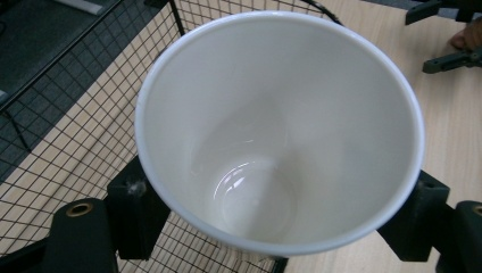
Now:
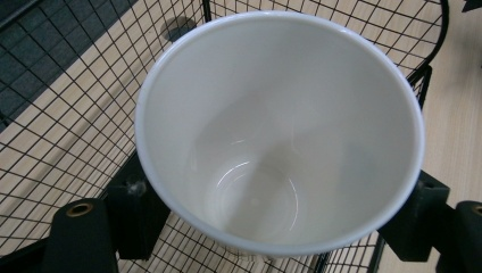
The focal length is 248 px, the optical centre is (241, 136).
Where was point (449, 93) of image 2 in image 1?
hidden
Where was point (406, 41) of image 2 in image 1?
hidden
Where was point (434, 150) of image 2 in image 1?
hidden
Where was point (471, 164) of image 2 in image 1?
hidden
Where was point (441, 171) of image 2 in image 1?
hidden
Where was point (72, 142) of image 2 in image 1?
[84, 157]
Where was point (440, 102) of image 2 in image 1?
hidden
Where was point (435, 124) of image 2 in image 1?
hidden
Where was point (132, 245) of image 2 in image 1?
on the gripper
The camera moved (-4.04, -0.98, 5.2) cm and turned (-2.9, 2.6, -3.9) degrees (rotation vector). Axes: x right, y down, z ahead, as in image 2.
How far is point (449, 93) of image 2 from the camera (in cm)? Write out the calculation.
Match in image 1: hidden, so can't triangulate
Depth ≈ 29.8 cm
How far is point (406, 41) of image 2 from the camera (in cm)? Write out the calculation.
Match in image 1: hidden, so can't triangulate
Depth ≈ 33.3 cm
